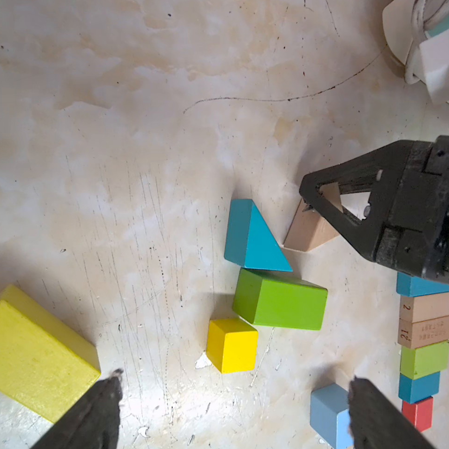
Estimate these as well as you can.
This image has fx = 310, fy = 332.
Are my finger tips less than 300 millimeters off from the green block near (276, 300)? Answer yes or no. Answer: yes
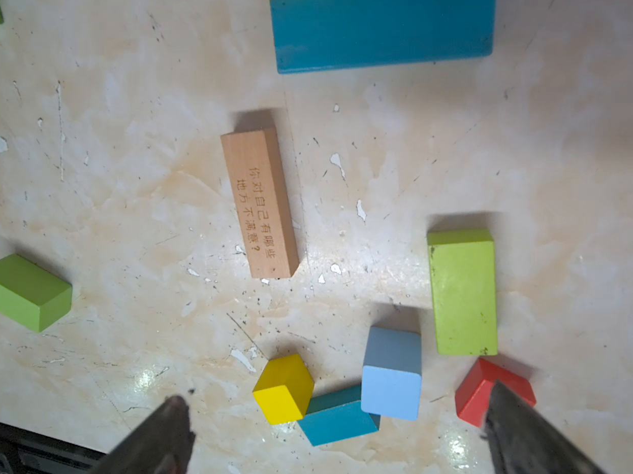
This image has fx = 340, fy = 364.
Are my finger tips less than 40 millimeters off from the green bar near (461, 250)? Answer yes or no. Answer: no
